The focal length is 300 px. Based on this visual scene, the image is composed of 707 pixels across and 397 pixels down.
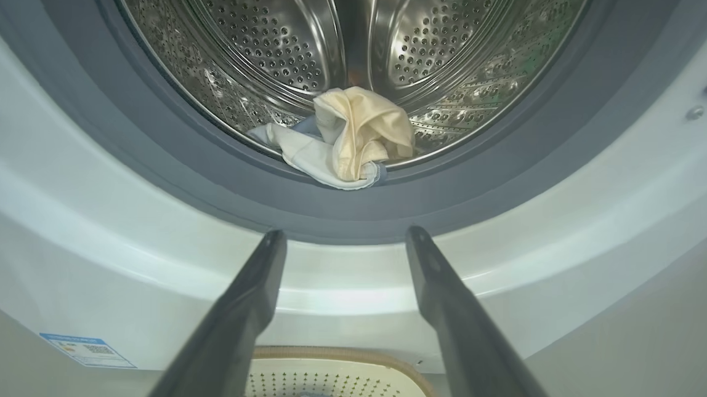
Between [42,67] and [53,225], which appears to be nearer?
[42,67]

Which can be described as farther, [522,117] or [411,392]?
[411,392]

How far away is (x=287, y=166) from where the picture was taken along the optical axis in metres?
0.251

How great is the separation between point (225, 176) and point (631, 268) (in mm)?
331

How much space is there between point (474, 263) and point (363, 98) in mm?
166

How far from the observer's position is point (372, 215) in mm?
223

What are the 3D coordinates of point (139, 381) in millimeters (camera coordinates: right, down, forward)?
(-274, 234, 389)

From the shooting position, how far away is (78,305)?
25.1cm

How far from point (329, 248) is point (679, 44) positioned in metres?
0.234

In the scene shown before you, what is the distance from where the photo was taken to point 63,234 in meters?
0.193

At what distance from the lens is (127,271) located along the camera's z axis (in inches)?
8.63

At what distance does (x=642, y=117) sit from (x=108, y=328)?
1.464 ft

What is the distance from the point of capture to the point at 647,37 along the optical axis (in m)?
0.139

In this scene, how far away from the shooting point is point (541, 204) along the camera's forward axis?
21.4 cm

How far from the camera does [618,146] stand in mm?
178

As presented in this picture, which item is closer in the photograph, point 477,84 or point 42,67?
point 42,67

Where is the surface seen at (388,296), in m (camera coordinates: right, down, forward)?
(0.032, 0.089, 0.282)
